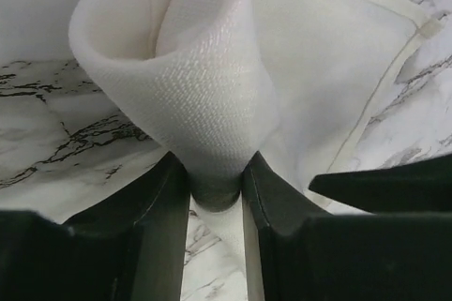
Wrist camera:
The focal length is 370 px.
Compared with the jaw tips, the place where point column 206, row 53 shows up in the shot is higher.
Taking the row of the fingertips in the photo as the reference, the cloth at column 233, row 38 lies above it.
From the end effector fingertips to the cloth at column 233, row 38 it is 6.4 centimeters.
